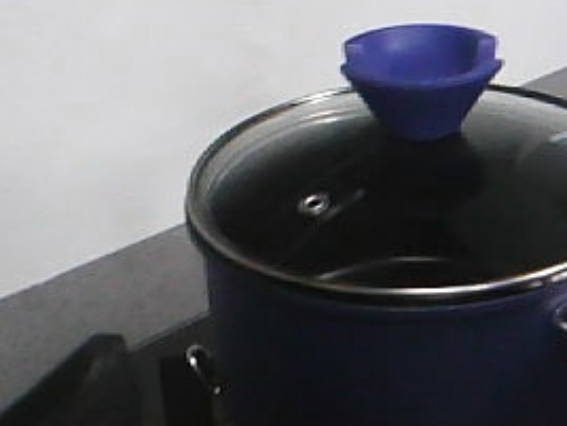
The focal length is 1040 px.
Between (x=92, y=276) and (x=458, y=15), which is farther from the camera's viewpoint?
(x=458, y=15)

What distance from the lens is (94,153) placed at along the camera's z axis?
1.984ft

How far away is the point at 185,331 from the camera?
55.9 centimetres

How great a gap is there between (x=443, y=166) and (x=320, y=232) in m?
0.05

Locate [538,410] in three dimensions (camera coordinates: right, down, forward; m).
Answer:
(0.080, 0.062, 0.330)

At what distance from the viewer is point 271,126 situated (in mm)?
415

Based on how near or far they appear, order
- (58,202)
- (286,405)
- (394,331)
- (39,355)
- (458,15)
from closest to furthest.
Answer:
(394,331) → (286,405) → (39,355) → (58,202) → (458,15)

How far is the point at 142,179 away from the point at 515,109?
292 millimetres

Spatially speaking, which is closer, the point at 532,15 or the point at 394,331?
the point at 394,331

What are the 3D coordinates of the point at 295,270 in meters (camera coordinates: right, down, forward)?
(0.004, 0.017, 0.319)

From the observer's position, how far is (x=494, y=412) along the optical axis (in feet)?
1.06

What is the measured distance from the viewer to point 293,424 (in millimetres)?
346

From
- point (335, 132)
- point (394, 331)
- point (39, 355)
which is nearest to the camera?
point (394, 331)

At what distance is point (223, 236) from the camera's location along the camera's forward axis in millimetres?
342

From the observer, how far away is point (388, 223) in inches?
13.14

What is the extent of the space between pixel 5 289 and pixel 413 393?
1.131 feet

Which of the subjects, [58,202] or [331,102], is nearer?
[331,102]

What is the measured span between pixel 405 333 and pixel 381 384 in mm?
21

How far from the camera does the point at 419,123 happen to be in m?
0.35

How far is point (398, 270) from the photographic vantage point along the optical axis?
312 mm

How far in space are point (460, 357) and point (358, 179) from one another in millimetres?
78

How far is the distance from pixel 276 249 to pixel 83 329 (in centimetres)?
26.8

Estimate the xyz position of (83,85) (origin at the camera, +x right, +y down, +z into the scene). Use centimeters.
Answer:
(-10.8, -7.0, 58.4)
